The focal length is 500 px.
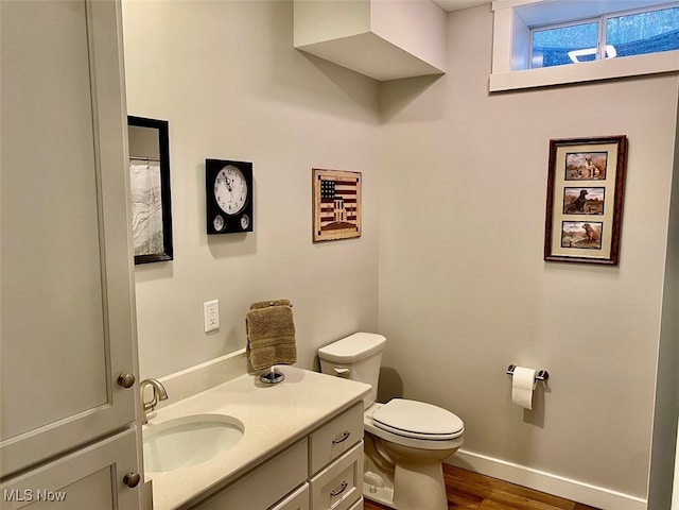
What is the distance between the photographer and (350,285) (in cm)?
288

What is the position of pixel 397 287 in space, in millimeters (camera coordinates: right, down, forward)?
(357, 200, 3104)

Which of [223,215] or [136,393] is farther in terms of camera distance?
[223,215]

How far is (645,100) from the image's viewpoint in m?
2.31

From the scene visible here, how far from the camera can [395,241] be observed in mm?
3082

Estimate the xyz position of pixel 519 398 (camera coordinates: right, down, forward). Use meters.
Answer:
(0.94, 0.75, 2.61)

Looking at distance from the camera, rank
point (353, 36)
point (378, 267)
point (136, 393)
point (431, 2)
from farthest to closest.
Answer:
point (378, 267), point (431, 2), point (353, 36), point (136, 393)

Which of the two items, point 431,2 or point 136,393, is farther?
point 431,2

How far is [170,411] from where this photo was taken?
1792mm

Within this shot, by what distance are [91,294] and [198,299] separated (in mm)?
977

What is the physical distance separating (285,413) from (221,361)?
417 mm

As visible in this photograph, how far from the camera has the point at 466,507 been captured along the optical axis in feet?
8.48

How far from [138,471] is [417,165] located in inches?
89.9

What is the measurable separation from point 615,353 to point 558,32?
1723 millimetres

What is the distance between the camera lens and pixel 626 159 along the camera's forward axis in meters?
2.37

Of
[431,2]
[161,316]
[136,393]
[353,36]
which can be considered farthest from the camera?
[431,2]

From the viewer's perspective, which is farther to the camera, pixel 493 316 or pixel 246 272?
pixel 493 316

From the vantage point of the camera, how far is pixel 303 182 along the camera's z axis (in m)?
2.47

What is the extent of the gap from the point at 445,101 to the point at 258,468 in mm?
2165

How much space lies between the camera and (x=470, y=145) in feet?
9.12

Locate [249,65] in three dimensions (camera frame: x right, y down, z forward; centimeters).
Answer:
(-37, -79, 210)

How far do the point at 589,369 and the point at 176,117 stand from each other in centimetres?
227

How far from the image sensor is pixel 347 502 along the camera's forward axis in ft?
6.65
